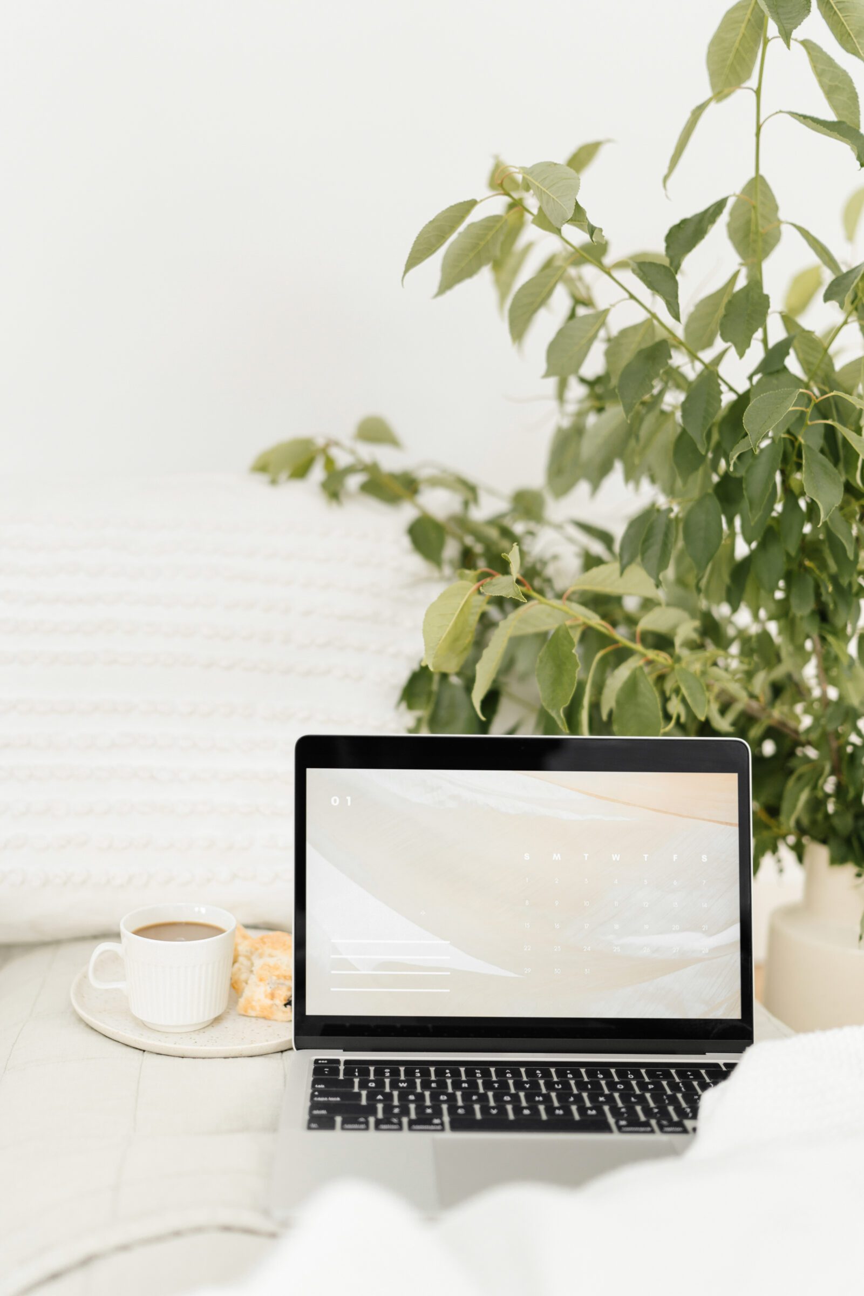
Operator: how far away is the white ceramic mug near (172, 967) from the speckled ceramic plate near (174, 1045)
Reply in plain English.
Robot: Best guess: 5 cm.
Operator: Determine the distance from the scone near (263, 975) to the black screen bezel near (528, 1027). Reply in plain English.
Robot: About 19 cm.
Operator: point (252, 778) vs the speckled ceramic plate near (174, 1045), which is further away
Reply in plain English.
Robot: Point (252, 778) sits farther back.
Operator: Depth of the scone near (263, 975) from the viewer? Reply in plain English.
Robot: Roughly 89 cm from the viewpoint.
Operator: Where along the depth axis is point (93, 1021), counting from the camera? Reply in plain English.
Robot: Roughly 85 cm.
